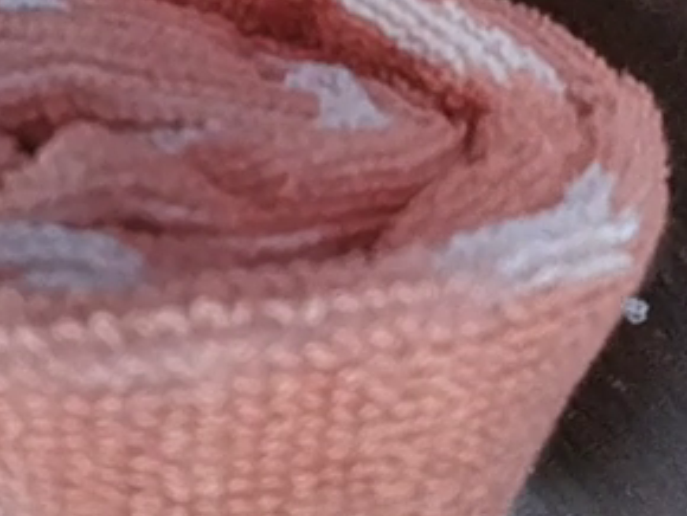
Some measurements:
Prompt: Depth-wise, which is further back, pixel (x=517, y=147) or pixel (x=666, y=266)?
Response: pixel (x=666, y=266)

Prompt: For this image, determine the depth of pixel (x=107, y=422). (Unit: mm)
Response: 45 mm

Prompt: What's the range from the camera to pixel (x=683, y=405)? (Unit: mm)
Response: 98 mm

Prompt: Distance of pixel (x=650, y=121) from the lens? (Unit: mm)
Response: 65 mm

